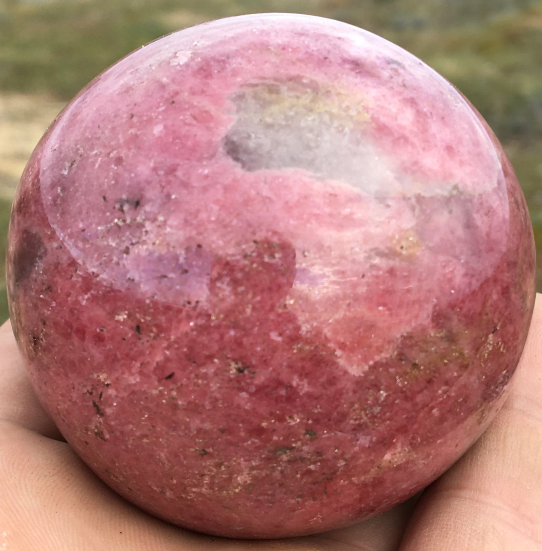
**Question:** Would the rhodonite sphere at (270, 277) go between two walls 4 cm apart?
**Answer:** No.

**Question:** i need the depth for the rhodonite sphere at (270, 277)
Give it in centimeters. Just the number.
**Answer:** 11.0

